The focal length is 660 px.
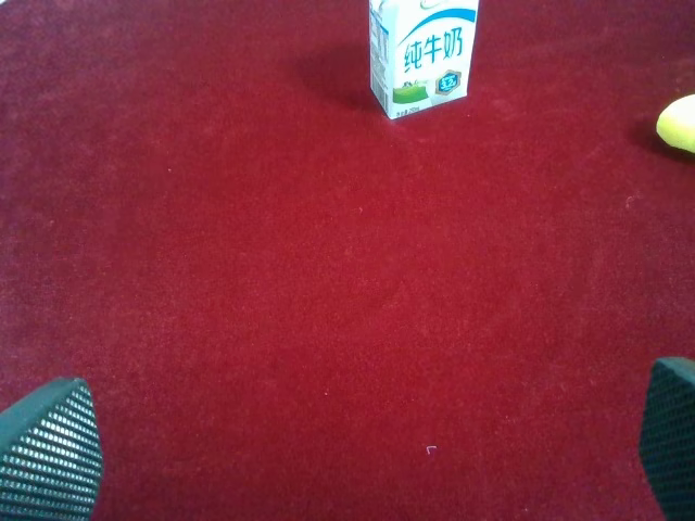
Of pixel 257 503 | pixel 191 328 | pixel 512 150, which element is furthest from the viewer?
pixel 512 150

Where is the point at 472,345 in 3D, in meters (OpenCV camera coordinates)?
(0.072, 0.049, 0.389)

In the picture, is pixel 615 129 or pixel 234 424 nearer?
pixel 234 424

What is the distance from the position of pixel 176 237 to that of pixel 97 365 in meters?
0.10

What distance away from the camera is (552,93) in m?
0.50

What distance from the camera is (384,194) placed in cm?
45.3

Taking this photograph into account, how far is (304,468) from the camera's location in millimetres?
353

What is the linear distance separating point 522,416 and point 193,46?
0.39 meters

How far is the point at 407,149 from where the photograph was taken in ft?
1.56

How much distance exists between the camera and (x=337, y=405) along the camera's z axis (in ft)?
1.22

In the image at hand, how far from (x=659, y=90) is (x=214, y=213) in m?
0.34

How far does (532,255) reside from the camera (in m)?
0.42

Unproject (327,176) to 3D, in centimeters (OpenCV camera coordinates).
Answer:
(-1.6, -6.0, 46.4)

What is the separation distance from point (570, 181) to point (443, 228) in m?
0.10

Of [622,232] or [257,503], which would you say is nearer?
[257,503]

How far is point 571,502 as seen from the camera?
33.8 centimetres

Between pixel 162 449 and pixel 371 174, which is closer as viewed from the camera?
pixel 162 449

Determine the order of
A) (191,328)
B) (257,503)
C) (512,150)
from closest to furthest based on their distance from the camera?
(257,503) → (191,328) → (512,150)

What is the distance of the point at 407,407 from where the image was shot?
14.54 inches

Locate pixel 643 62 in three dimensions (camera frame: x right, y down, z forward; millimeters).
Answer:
(225, -154, 514)

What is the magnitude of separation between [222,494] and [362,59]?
0.34 meters

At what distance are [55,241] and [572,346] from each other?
0.33m

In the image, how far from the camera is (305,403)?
0.37 m
